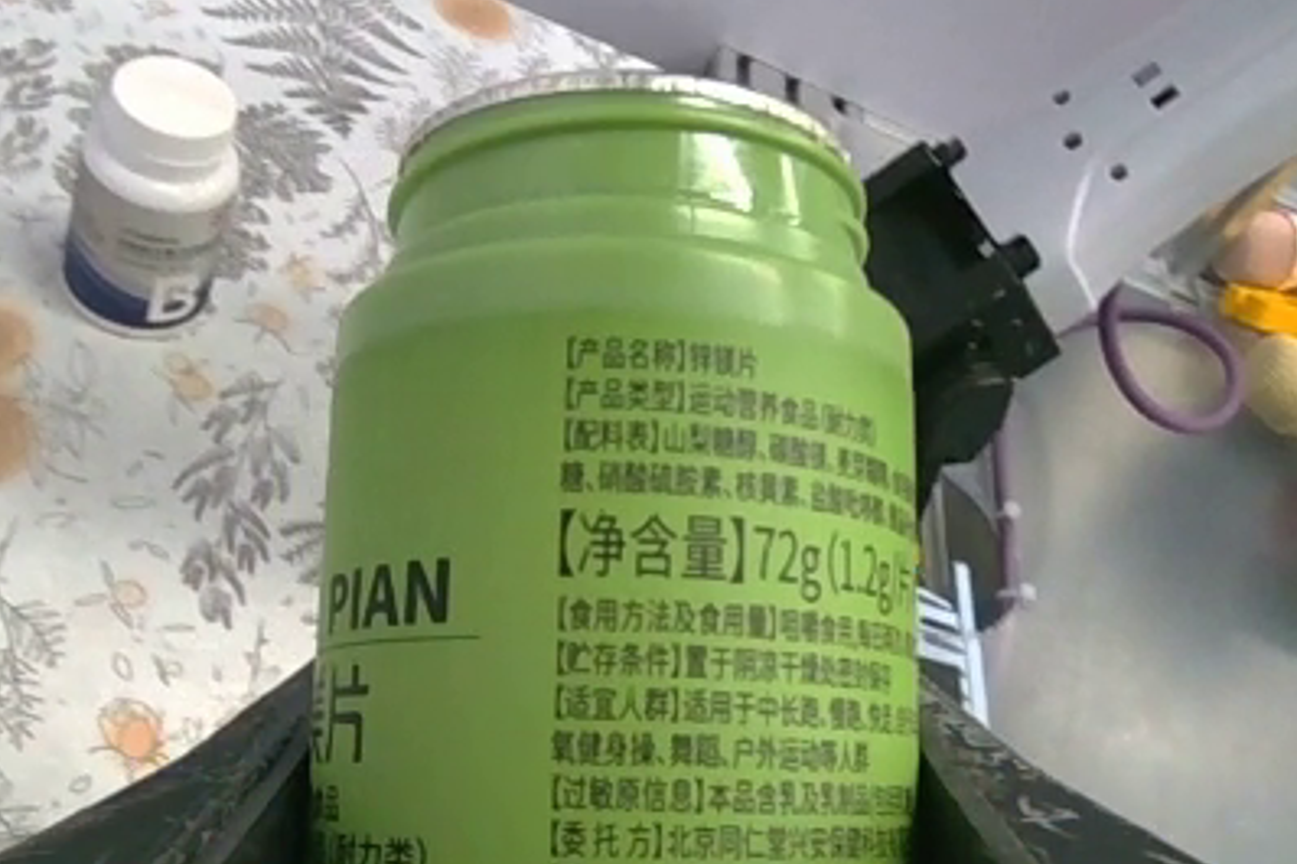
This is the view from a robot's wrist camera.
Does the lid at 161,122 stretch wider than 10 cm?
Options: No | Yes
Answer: No
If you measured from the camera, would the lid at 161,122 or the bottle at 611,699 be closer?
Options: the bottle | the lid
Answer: the bottle
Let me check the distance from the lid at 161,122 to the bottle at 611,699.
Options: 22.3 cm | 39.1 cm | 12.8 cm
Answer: 39.1 cm
